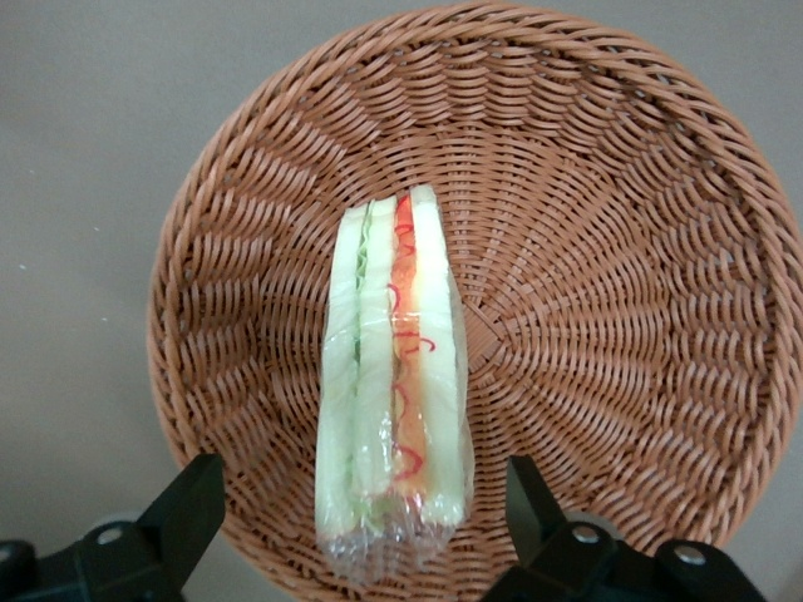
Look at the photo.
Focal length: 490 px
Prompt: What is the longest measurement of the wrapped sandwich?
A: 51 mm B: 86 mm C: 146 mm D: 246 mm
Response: C: 146 mm

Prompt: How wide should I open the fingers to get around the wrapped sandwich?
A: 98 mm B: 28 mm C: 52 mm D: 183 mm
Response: C: 52 mm

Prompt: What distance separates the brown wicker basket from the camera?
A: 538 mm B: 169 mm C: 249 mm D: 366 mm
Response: C: 249 mm

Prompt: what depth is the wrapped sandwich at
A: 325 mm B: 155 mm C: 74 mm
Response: B: 155 mm

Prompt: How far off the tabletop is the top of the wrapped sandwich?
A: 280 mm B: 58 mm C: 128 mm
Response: C: 128 mm

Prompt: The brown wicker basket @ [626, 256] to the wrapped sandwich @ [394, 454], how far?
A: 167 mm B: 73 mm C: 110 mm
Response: A: 167 mm

